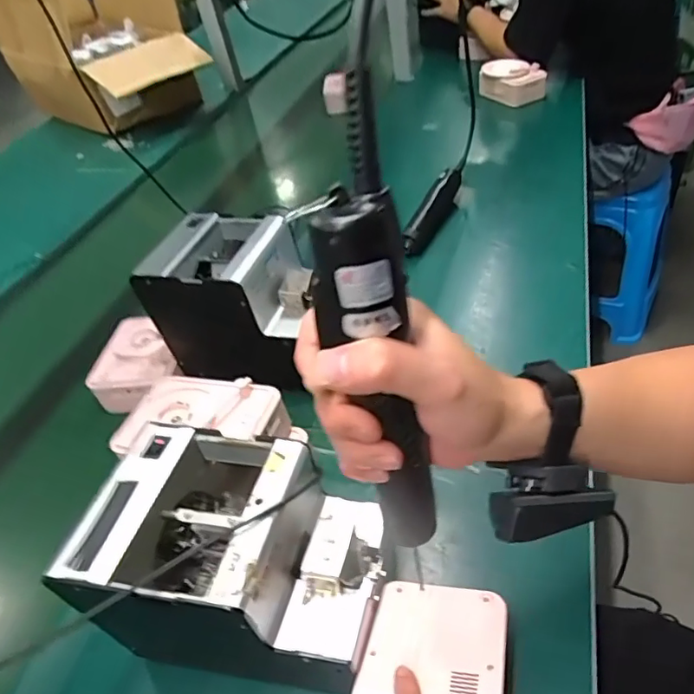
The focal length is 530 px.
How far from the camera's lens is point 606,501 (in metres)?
0.283

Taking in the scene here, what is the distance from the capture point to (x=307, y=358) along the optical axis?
0.859ft

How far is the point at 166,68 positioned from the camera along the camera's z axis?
4.524ft

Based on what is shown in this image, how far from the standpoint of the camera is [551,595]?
1.378ft

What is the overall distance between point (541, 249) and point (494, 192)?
0.168m

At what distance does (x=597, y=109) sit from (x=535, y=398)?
1.259 m

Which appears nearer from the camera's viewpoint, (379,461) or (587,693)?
(379,461)

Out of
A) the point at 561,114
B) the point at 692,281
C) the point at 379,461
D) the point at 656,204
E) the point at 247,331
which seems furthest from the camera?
the point at 692,281

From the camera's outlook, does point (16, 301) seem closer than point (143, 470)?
No

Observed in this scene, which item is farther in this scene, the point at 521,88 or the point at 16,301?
the point at 521,88

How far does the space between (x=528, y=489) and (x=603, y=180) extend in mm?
1330

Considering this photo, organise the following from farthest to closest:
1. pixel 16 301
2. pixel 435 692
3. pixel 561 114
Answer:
pixel 561 114 → pixel 16 301 → pixel 435 692

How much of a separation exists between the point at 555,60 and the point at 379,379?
165.7cm

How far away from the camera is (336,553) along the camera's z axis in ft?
1.160

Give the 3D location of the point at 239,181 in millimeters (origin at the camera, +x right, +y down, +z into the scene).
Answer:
(-225, -351, 1350)

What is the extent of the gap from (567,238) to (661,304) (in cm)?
113.9

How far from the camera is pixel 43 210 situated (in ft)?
3.977

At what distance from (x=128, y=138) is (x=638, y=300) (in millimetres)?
1418

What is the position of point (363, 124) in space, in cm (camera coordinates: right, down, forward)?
(0.8, -7.7, 21.1)

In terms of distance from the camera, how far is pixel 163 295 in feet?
1.945

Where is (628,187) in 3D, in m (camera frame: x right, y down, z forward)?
(0.749, -0.413, 1.405)

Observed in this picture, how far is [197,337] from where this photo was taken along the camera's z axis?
24.57 inches

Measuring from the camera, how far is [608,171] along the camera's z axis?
1372mm
